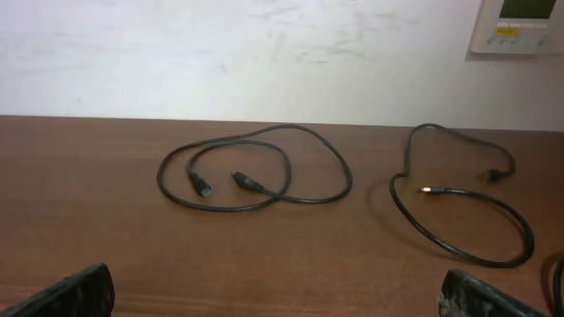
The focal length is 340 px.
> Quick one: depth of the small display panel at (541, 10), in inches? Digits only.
20.7
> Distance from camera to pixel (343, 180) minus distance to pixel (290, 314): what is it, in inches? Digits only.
7.3
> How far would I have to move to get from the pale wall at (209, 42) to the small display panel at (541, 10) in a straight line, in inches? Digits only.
20.7
